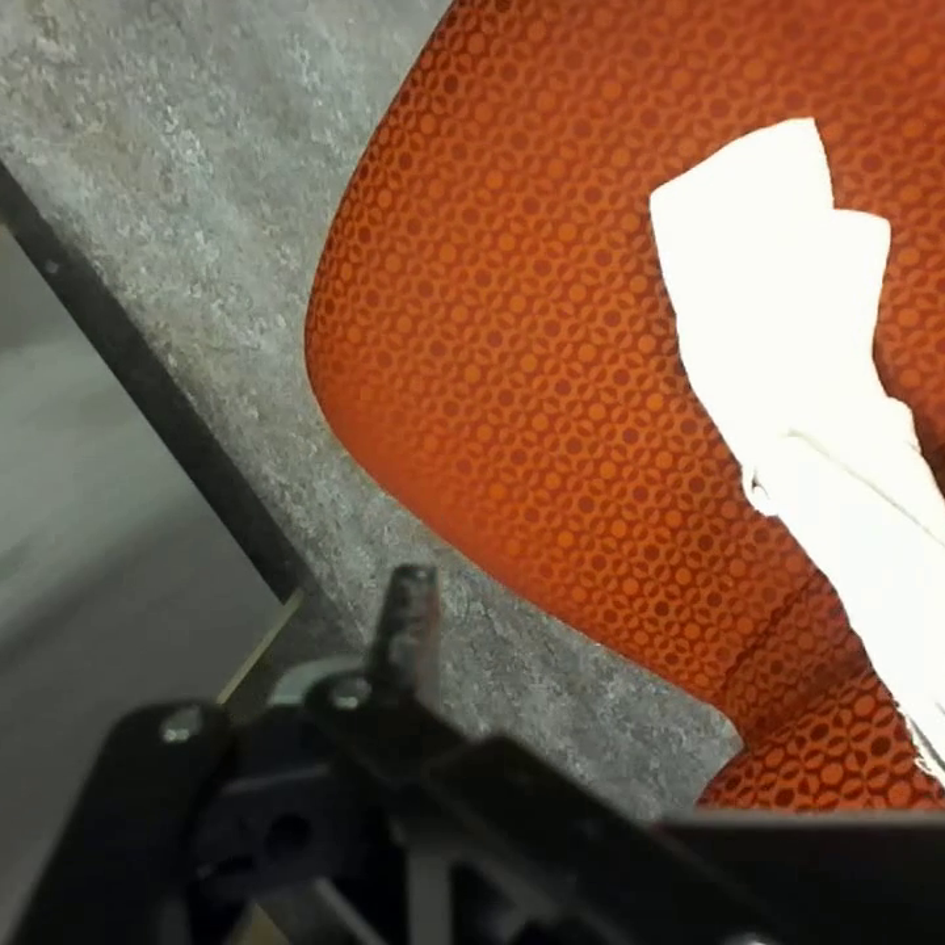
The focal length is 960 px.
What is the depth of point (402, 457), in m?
0.74
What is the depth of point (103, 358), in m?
1.32
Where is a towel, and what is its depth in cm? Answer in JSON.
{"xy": [780, 328], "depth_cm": 61.9}
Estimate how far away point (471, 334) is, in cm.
69.2
